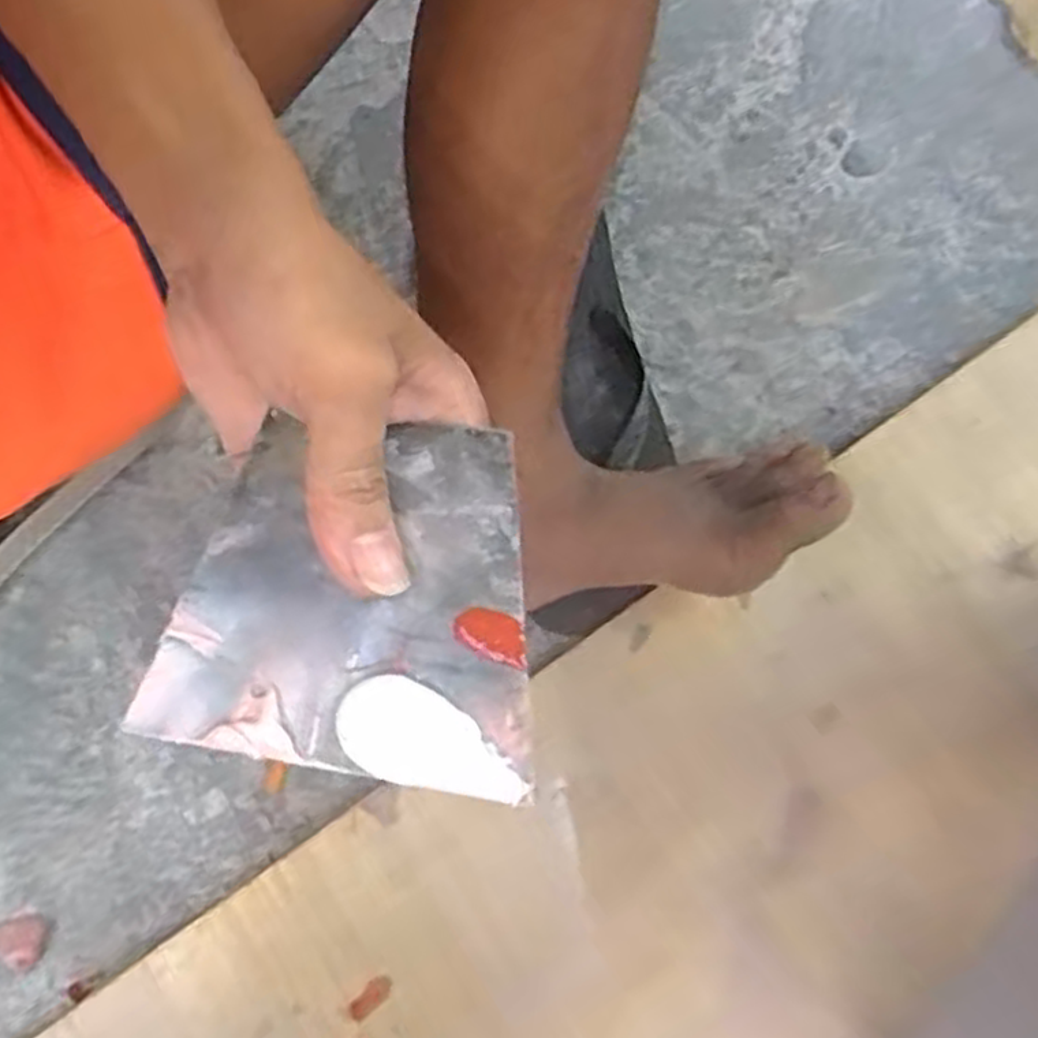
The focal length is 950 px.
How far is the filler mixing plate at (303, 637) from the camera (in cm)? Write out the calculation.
Endpoints: (121, 723), (530, 721)
Real size ≈ 11.3 cm
Size in the image = √((530 - 121)² + (723 - 721)²) = 409 px
Distance = focal length × real size / size in the image = 950 × 11.3 / 409 = 26.2 cm
